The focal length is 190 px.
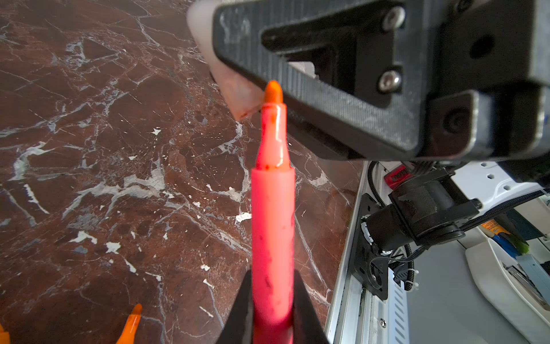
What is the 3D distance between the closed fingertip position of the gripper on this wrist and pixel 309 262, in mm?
191

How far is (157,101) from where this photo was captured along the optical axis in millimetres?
288

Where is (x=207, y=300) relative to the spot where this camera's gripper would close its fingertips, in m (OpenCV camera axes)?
(-0.062, 0.063, 0.088)

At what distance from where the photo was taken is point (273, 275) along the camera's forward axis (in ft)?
0.208

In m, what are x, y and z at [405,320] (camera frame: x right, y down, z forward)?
(0.199, 0.212, 0.292)

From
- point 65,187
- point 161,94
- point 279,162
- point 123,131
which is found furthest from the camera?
point 161,94

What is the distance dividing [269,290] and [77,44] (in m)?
0.399

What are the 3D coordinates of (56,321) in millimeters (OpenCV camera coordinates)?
(-149, 96, 132)

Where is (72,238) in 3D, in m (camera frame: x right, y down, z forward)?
(-0.166, 0.052, 0.159)

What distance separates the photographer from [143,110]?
0.868 feet

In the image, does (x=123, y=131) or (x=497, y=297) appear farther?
(x=497, y=297)

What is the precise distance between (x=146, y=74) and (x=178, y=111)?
0.080 meters

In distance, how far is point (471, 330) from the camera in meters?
0.365

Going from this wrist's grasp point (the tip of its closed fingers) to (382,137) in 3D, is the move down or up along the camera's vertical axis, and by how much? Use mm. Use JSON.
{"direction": "up", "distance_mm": 62}

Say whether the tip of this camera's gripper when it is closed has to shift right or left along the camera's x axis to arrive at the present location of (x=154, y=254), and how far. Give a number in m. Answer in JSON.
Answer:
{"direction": "left", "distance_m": 0.112}

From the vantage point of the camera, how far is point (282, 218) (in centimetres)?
6.2

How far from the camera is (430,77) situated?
70 mm

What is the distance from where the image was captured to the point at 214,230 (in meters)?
0.223

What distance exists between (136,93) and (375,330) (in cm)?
44.7

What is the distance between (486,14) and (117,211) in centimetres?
26.4

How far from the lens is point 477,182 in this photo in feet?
0.816

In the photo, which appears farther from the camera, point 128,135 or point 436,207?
point 436,207

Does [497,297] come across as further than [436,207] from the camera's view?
Yes

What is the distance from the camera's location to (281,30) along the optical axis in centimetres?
6.8

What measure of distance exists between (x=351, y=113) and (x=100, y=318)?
211mm

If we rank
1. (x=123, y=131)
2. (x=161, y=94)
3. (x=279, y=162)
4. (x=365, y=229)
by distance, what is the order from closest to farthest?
1. (x=279, y=162)
2. (x=123, y=131)
3. (x=161, y=94)
4. (x=365, y=229)

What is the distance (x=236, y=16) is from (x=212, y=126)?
27.1 cm
